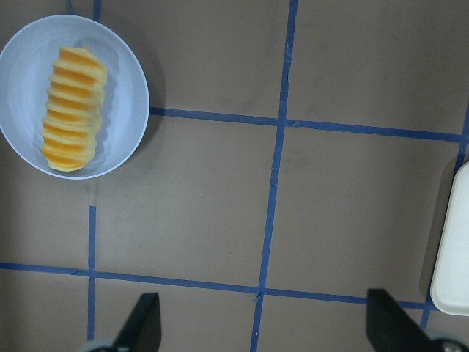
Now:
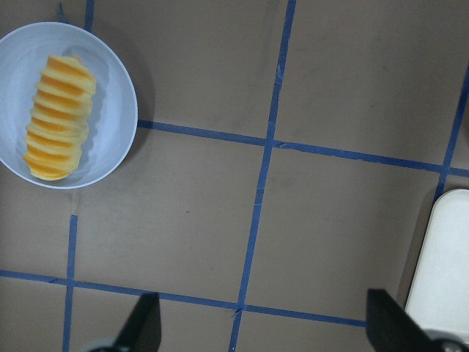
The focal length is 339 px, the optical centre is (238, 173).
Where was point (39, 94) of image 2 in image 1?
[53, 86]
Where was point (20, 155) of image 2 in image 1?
[38, 148]
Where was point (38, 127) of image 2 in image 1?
[53, 118]
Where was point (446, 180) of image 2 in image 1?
[466, 149]
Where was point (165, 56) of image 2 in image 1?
[173, 42]
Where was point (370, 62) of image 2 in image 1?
[380, 33]
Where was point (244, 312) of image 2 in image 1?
[265, 295]
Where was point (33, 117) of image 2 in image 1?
[48, 109]
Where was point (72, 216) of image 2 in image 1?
[90, 207]
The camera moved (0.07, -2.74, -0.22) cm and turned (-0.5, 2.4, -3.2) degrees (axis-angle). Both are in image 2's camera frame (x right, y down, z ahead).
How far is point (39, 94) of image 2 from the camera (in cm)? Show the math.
In image 1: (53, 86)
Lens distortion: small
With the camera's turn undone = (53, 86) rotated by (0.5, -2.4, 3.2) degrees = (39, 70)
Disparity in y = 70 − 94 = -24 px
Pixels from centre = 70 − 173 = -103 px
Depth = (focal length × move down − pixels from centre × move ahead) ÷ disparity = (339 × (-2.74) − (-103) × (-0.22)) ÷ (-24) = (-928.86 − 22.66) ÷ (-24) = -951.52 ÷ (-24) = 39.6 cm
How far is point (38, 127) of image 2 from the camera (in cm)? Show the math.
In image 1: (53, 118)
Lens distortion: small
With the camera's turn undone = (53, 118) rotated by (0.5, -2.4, 3.2) degrees = (37, 103)
Disparity in y = 103 − 127 = -24 px
Pixels from centre = 103 − 173 = -70 px
Depth = (focal length × move down − pixels from centre × move ahead) ÷ disparity = (339 × (-2.74) − (-70) × (-0.22)) ÷ (-24) = (-928.86 − 15.4) ÷ (-24) = -944.26 ÷ (-24) = 39.3 cm
